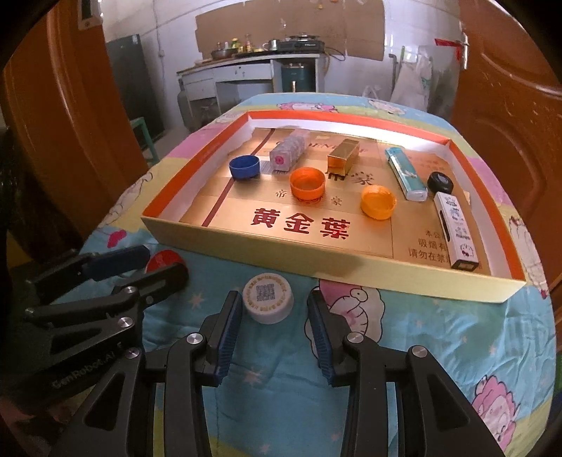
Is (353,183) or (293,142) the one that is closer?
(353,183)

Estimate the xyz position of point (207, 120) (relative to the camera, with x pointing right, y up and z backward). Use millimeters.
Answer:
(-671, 1146, -1762)

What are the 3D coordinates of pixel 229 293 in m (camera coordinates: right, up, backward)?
(-0.026, -0.029, -0.115)

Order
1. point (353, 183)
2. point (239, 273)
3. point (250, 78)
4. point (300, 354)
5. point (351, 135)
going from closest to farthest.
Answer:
point (300, 354) < point (239, 273) < point (353, 183) < point (351, 135) < point (250, 78)

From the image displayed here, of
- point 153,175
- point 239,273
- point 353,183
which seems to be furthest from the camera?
point 153,175

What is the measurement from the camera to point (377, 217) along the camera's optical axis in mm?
157

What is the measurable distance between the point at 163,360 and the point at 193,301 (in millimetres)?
68

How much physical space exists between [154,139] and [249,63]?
1.672 m

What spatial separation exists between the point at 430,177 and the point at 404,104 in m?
1.278

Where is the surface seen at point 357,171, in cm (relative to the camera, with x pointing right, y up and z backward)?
(8.0, 6.9, -19.9)

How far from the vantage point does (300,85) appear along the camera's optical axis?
1333 mm

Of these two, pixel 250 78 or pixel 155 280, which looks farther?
pixel 250 78

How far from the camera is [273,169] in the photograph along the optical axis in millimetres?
211

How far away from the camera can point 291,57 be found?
109.8cm

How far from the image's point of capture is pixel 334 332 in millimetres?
83

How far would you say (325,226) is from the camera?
0.525 ft

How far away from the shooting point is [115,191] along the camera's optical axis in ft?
0.712

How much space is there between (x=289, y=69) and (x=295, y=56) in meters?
0.206

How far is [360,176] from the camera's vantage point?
19.3 centimetres

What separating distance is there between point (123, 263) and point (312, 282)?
0.141m

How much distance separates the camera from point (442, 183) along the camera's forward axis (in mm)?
164

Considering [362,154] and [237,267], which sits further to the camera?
[362,154]

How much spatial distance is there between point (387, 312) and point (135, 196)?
10.79 inches
